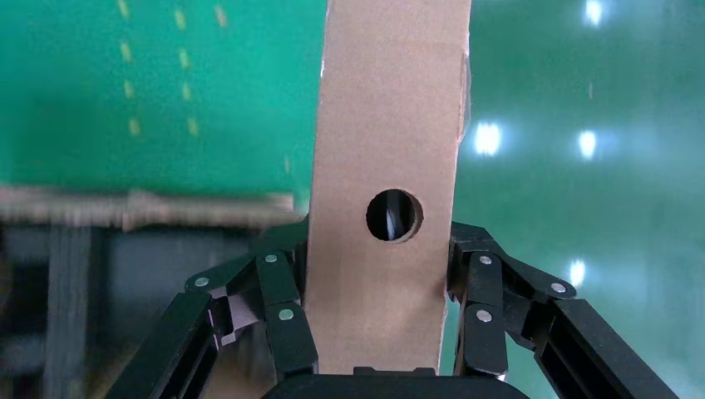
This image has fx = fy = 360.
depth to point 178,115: 21.1 in
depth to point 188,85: 21.1 in
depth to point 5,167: 18.5 in
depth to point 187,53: 20.9 in
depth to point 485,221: 28.1 in
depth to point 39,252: 17.9 in
